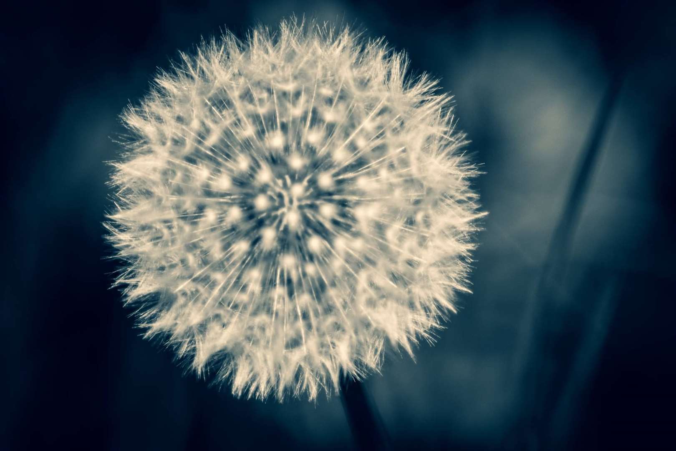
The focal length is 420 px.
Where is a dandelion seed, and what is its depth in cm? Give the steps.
Pixel: (293, 209)
Opposite edges: (195, 369), (390, 53)
Size in the image = sqrt((390 - 195)**2 + (369 - 53)**2) = 371 px
Real size ~ 4.4 cm
Depth = focal length * real size / size in the image = 420 * 4.4 / 371 = 5.0 cm
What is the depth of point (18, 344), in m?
0.068
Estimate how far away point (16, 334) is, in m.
0.068
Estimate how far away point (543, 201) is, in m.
0.066
